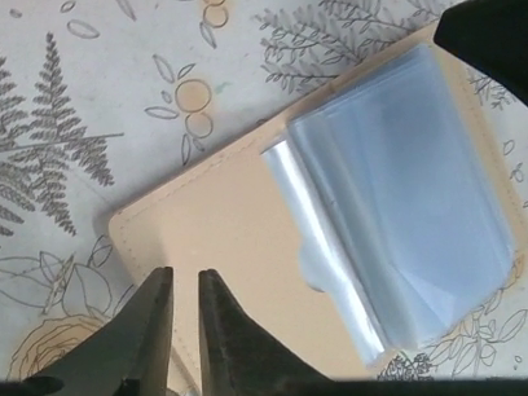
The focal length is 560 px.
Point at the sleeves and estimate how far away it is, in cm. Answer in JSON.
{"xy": [407, 206], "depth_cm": 22.2}
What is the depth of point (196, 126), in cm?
18.8
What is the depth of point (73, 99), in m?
0.172
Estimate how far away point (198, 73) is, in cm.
18.8
